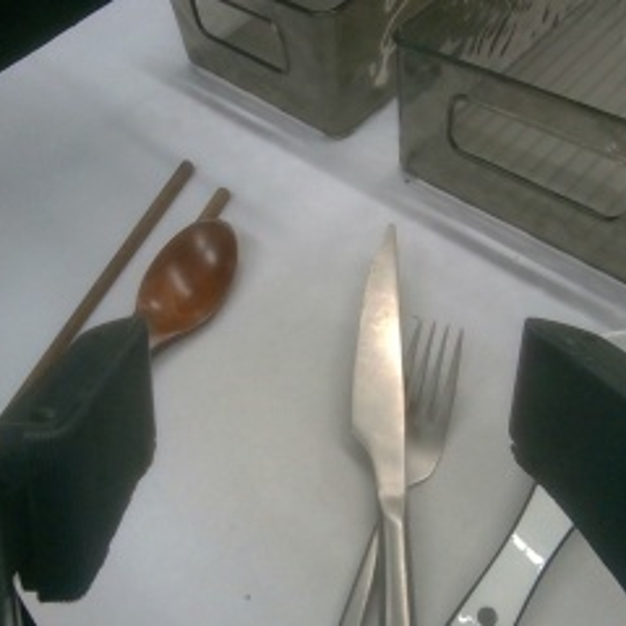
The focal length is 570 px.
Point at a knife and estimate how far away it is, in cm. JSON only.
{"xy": [379, 353], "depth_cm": 22.9}
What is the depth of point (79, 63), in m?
0.427
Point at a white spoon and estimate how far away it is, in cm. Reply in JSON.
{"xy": [533, 549], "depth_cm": 19.3}
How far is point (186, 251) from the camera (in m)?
0.274
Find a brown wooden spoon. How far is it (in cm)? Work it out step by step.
Pixel: (183, 277)
Endpoints: (166, 245), (223, 303)
Apparent size = sqrt((223 - 166)**2 + (303 - 245)**2) = 81 px
True size ~ 4.1 cm
Depth = focal length * true size / apparent size = 570 * 4.1 / 81 = 28.9 cm
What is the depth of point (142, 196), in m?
0.333
